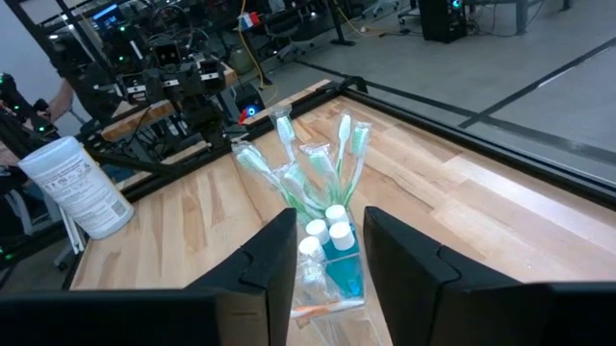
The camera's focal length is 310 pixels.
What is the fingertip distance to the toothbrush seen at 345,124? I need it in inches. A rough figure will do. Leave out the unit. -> 11
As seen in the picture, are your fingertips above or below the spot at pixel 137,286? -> above
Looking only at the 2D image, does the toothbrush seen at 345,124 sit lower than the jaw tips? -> no
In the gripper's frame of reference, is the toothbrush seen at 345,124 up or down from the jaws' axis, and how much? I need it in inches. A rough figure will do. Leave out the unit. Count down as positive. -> 1
